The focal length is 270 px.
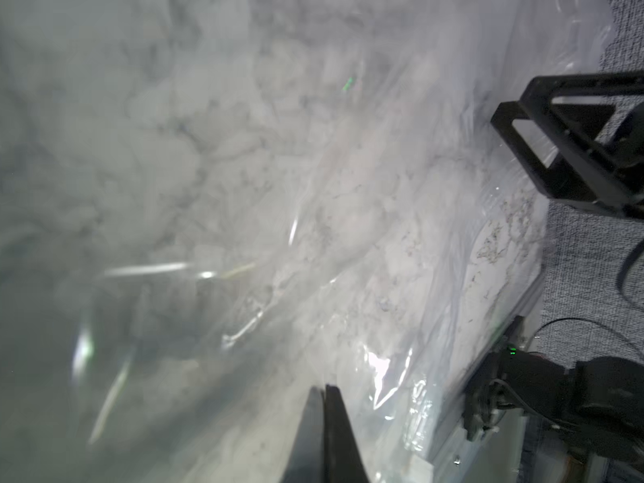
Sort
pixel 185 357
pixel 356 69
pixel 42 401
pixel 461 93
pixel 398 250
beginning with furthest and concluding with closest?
pixel 461 93 > pixel 398 250 > pixel 356 69 > pixel 185 357 > pixel 42 401

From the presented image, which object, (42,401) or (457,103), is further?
(457,103)

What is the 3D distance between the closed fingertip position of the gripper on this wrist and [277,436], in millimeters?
33

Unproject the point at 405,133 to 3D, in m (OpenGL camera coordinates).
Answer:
(0.044, 0.053, -0.143)

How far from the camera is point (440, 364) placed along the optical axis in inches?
8.98

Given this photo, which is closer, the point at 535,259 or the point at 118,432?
the point at 118,432

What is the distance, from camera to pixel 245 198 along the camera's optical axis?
8.6 centimetres

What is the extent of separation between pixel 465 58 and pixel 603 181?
0.115m

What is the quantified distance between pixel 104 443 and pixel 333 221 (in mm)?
96

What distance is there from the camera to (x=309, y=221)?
10.6cm

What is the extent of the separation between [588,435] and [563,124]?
0.275 meters

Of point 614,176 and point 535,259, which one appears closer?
point 614,176

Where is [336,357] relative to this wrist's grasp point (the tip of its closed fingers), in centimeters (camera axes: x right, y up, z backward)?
(0.8, -0.1, -3.6)

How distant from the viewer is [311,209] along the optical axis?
10.6 cm

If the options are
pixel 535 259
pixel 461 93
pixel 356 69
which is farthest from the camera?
pixel 535 259

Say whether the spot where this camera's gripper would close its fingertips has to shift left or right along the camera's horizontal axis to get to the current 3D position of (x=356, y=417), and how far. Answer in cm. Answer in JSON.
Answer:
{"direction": "right", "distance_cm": 2.0}

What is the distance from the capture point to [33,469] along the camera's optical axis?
60 mm

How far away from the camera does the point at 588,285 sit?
506 millimetres

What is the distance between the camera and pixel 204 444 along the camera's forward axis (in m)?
0.088

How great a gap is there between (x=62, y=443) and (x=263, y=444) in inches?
2.56

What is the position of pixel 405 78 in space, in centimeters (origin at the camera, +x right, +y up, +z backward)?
(4.1, 7.5, -13.4)

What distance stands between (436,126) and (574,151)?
0.339 feet

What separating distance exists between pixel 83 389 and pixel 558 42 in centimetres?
47.5

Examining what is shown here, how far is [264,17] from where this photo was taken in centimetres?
8.2

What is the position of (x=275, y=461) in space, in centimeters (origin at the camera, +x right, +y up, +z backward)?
(-1.9, -8.6, -11.1)

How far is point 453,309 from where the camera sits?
230 millimetres

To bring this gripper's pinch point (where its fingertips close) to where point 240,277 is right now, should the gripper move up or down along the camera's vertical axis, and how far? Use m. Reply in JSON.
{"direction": "up", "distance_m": 0.041}
